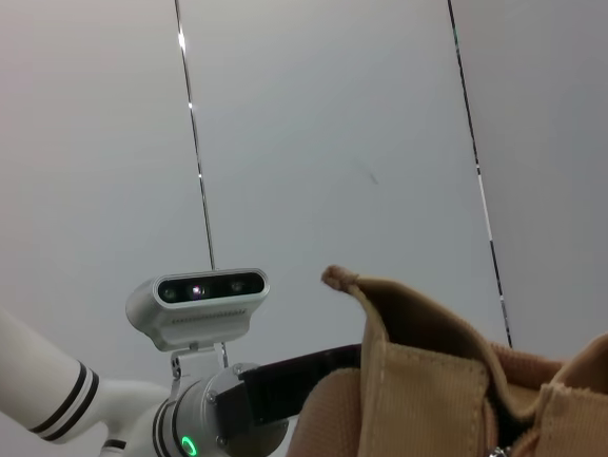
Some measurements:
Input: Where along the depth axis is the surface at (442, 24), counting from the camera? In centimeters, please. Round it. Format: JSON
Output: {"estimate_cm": 93}
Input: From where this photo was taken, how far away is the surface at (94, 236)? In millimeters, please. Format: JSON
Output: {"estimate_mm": 758}
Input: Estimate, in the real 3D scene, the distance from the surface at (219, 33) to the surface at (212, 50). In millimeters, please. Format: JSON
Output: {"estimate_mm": 25}
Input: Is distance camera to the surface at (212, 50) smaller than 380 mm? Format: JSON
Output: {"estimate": false}
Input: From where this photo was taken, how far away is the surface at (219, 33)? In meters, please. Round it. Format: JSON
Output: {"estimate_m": 0.83}
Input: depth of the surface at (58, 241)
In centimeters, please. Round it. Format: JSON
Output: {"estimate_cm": 75}
